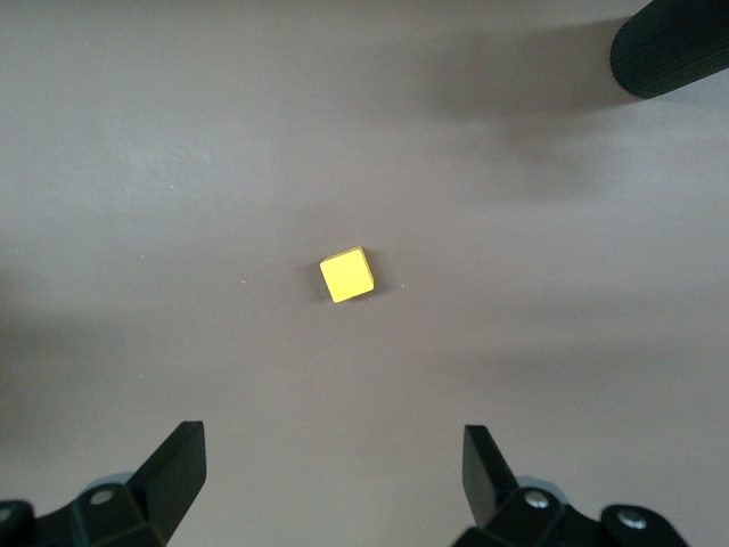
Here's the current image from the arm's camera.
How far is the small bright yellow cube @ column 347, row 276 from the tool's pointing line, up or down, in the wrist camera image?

About 0.020 meters up.

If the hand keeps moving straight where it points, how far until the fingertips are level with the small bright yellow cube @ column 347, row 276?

The small bright yellow cube @ column 347, row 276: 0.337 meters.

